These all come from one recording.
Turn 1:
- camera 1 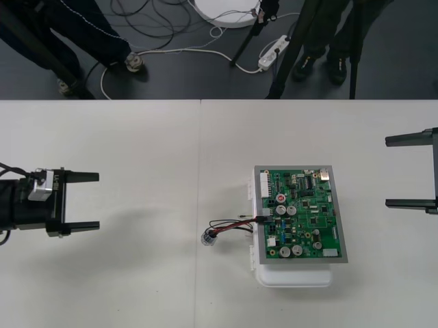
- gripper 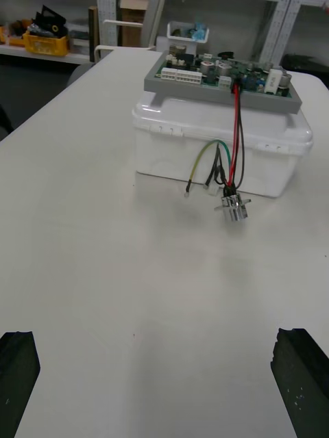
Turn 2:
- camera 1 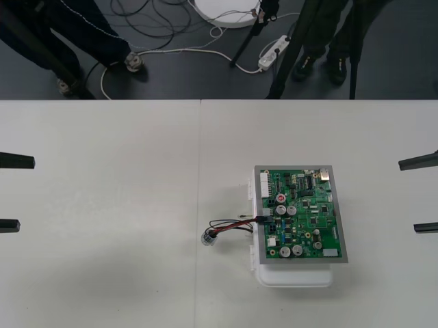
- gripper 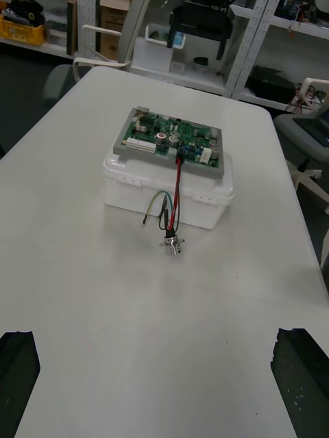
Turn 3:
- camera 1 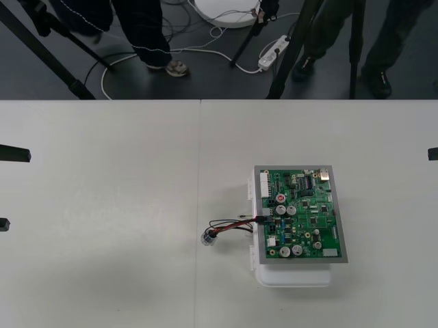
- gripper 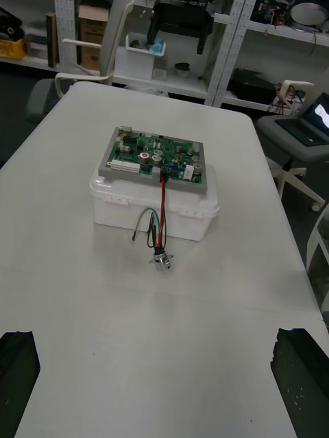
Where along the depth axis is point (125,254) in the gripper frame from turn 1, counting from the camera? Approx. 33.0 centimetres
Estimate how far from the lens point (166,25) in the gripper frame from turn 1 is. Approx. 252.4 centimetres
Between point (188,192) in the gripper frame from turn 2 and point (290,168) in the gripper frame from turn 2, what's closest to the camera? Point (188,192) in the gripper frame from turn 2
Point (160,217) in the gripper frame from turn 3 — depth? Approx. 52.5 centimetres
